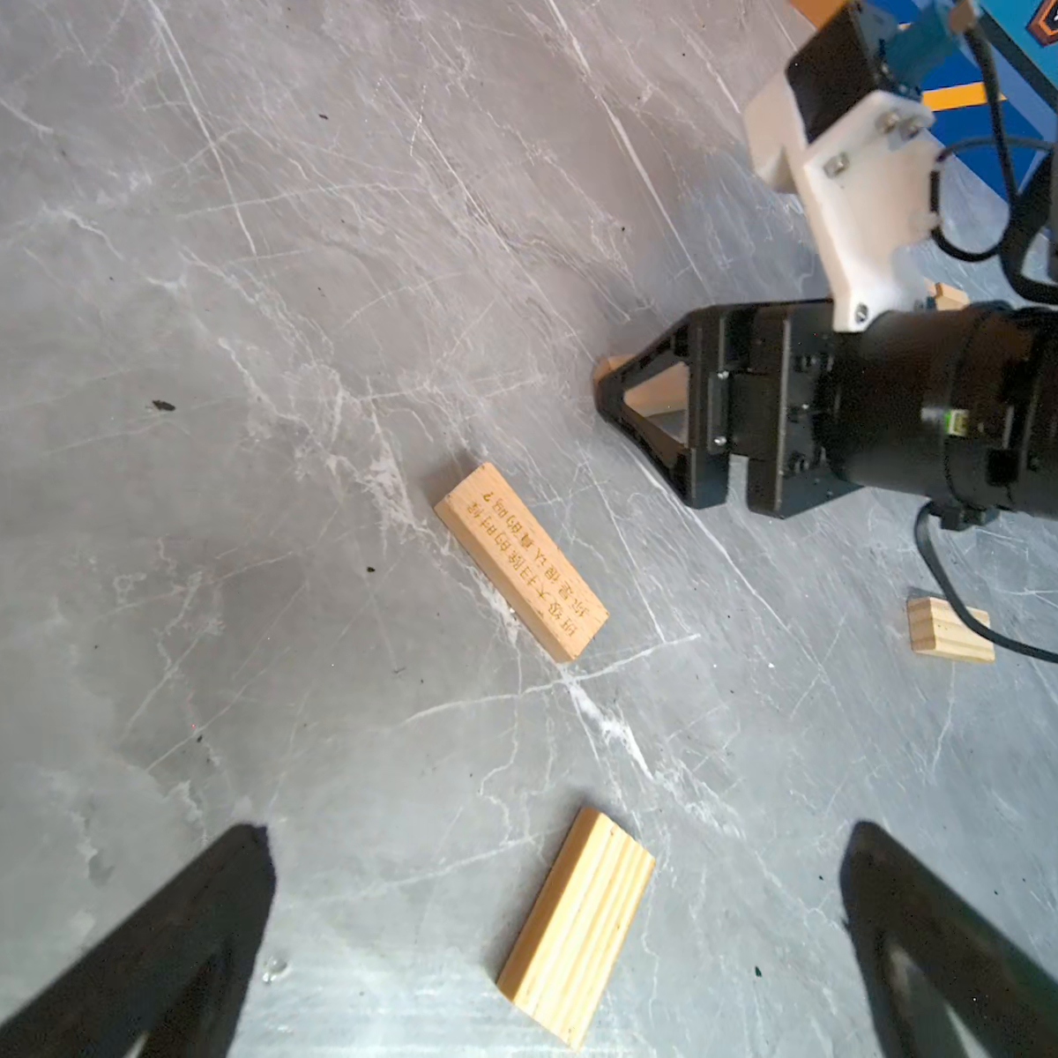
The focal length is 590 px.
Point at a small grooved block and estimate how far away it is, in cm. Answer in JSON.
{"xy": [563, 957], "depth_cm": 19.5}
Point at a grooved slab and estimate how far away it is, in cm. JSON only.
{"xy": [940, 637], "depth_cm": 34.0}
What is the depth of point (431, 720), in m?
0.21
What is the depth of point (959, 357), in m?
0.17
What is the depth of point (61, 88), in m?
0.20
